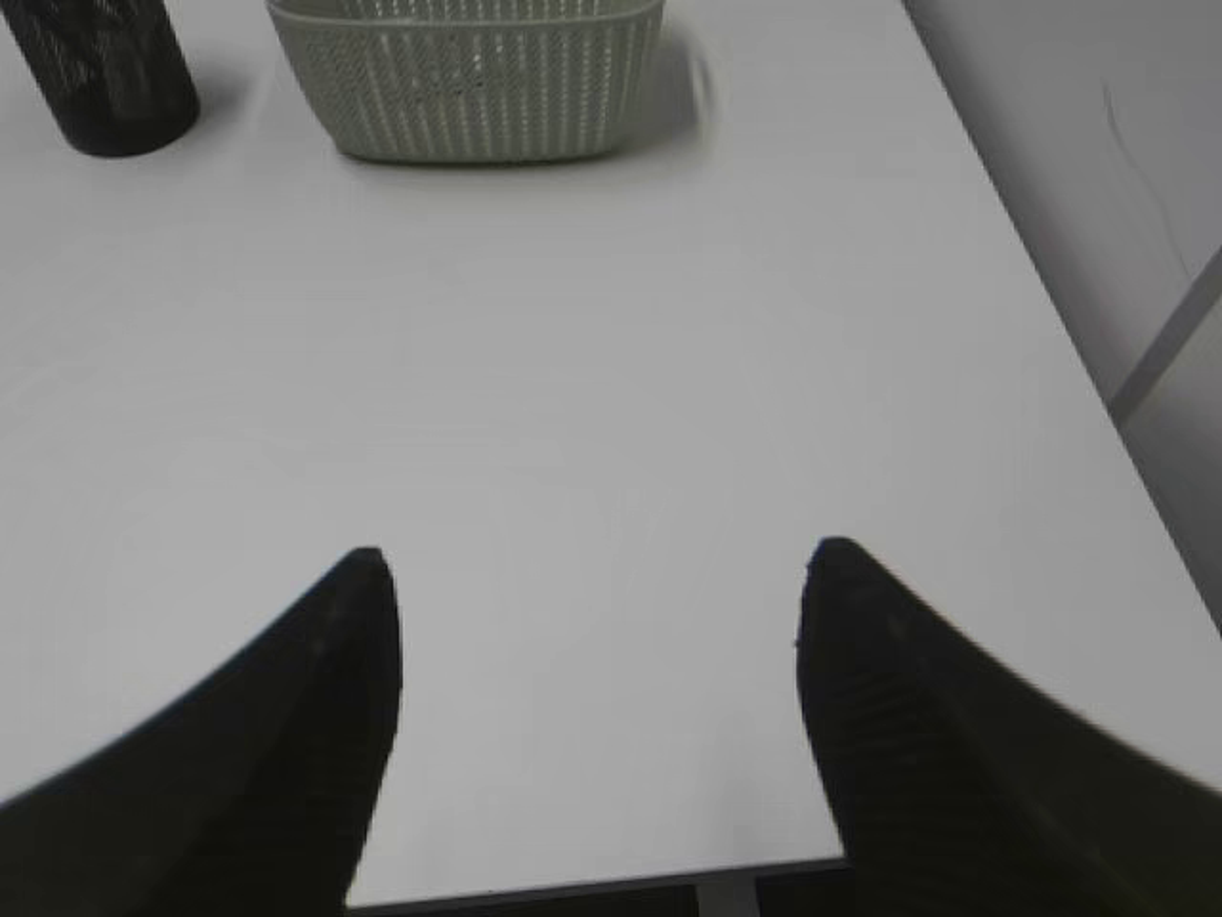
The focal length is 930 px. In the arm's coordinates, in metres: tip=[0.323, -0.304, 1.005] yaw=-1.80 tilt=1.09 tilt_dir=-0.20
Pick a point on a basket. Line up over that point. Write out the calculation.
Basket: pixel (409, 81)
Spot straight below the gripper: below the picture
Error right in the picture ≈ -0.095 m
Error up in the picture ≈ 0.355 m
Picture right, in the arm's axes = (cos(yaw), sin(yaw)) = (cos(-1.80), sin(-1.80)) = (-0.227, -0.974)
Picture up, in the arm's axes = (-sin(yaw), cos(yaw)) = (0.974, -0.227)
Move = error right × picture right + error up × picture up = -0.095 × (-0.227, -0.974) + 0.355 × (0.974, -0.227) = (0.367, 0.012) m
New position = tip + move = (0.323, -0.304) + (0.367, 0.012) = (0.690, -0.292) m
Length of the move = √(0.367² + 0.012²) = 0.367 m
Lined up to begin with (within 0.02 m)? 0.367 ≥ 0.02, so no
